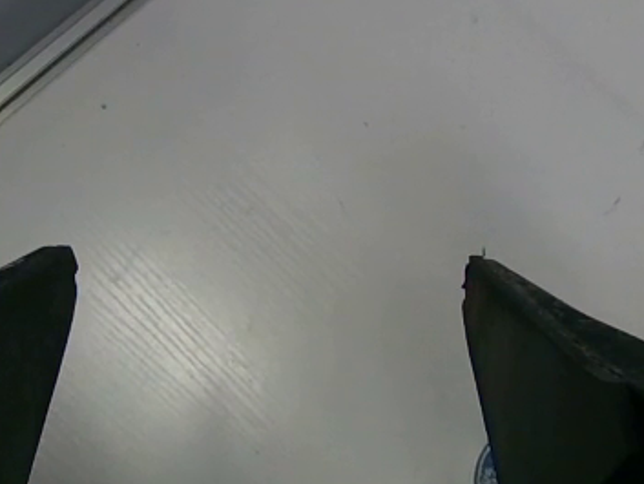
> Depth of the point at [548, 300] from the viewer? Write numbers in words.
Five inches
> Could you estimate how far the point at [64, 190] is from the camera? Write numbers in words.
Fifteen inches
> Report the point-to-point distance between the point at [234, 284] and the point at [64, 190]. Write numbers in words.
Four inches
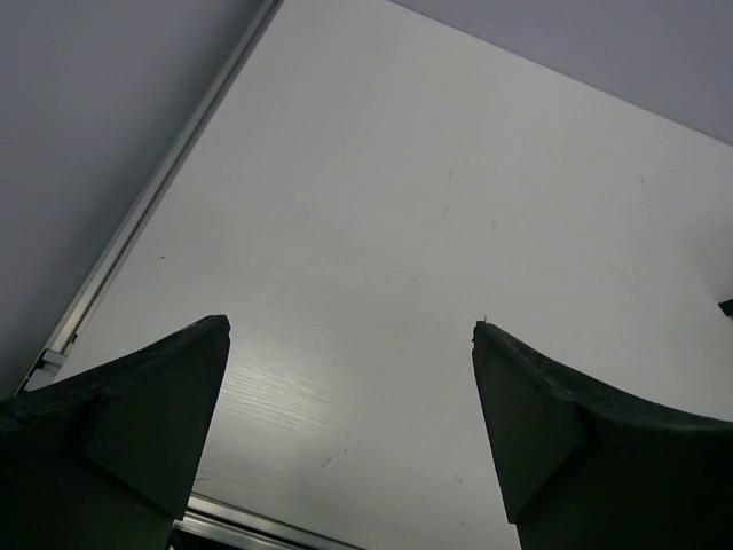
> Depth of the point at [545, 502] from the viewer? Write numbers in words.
Three inches
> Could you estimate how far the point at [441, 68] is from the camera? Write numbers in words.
Twenty-five inches
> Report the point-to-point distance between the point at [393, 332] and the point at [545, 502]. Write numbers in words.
Fifteen inches
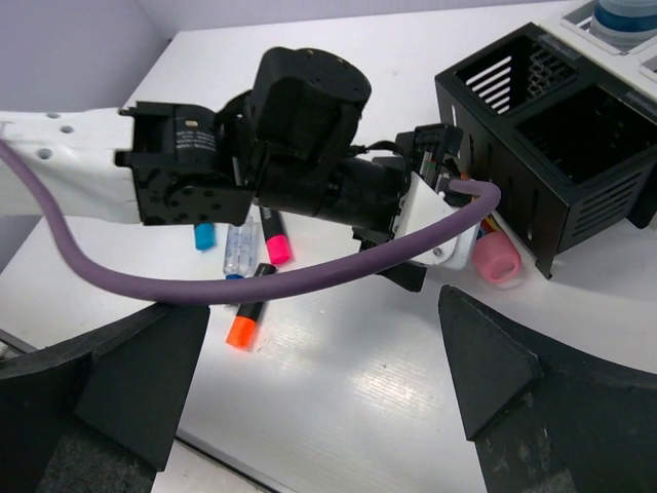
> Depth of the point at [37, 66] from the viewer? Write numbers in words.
Twenty-nine inches
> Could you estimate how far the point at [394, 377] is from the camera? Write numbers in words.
Fifteen inches
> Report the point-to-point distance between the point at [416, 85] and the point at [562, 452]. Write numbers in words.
Twenty-three inches
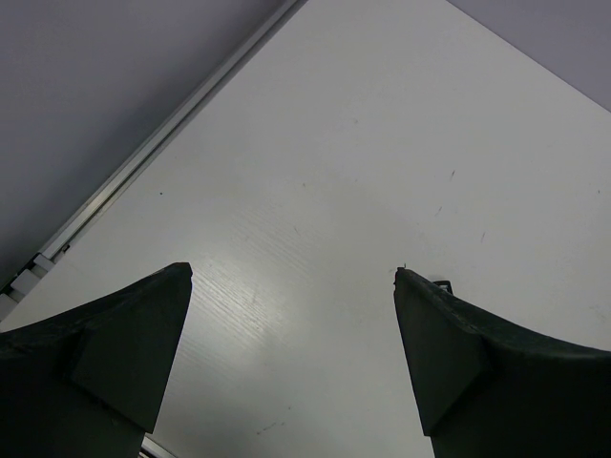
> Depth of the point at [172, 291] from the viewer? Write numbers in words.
Five inches
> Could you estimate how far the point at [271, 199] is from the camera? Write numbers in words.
Seventeen inches
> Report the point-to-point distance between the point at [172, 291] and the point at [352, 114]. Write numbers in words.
Sixteen inches
